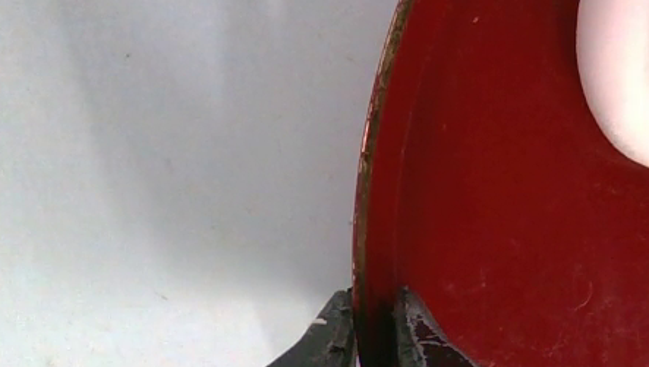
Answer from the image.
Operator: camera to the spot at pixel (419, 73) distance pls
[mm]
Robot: 140
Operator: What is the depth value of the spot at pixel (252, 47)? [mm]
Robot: 148
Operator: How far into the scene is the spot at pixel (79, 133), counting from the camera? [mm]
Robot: 151
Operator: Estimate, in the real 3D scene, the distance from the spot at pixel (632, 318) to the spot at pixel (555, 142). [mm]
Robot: 48
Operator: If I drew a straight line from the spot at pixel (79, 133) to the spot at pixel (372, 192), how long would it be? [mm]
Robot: 69
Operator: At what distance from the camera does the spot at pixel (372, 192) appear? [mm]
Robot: 138
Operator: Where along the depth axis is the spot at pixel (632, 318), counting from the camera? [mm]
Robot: 147
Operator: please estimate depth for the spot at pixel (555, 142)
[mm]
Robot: 142
